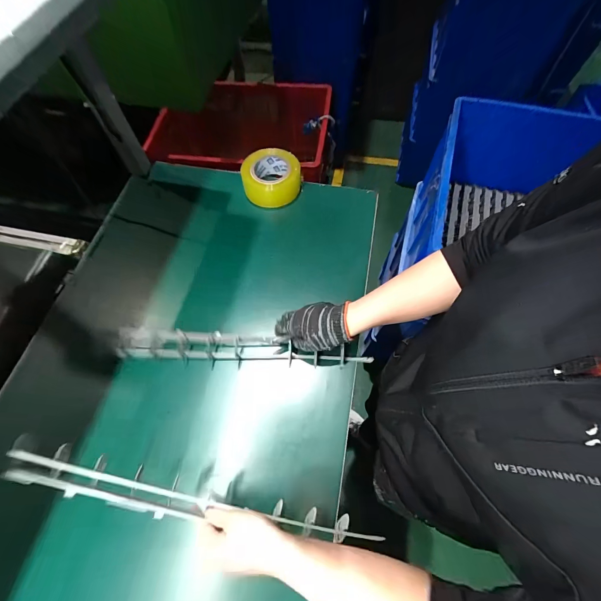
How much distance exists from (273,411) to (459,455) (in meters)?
0.385

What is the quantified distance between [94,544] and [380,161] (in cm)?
206.8

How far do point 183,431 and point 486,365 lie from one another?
0.467 m

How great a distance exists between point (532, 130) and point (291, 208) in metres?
0.986

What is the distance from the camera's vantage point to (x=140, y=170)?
2.325 ft

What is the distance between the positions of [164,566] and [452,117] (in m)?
1.323

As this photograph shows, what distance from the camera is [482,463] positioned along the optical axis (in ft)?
0.687

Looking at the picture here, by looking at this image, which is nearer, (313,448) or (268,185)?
(313,448)

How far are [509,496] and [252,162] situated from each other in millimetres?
691

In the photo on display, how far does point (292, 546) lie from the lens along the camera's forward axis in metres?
0.308

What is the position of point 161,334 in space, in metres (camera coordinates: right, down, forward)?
(-0.241, 0.058, 0.489)

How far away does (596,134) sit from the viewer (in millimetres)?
1070

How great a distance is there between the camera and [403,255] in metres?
0.942

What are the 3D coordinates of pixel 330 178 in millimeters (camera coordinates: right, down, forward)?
(196, -807, 1946)

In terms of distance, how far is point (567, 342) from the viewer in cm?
18.8

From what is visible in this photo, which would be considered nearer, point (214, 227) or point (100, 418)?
point (100, 418)

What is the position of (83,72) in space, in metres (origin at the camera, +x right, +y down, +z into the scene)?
(-0.399, -0.418, 0.530)

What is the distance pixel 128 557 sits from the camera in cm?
62.0

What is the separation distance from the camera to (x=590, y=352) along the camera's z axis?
0.587ft

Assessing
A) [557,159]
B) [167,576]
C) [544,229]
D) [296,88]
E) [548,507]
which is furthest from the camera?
[296,88]

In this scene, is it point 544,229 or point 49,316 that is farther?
point 49,316

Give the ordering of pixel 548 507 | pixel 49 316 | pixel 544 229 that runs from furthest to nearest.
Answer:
pixel 49 316, pixel 544 229, pixel 548 507

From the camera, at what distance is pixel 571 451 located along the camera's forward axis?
16.5 centimetres
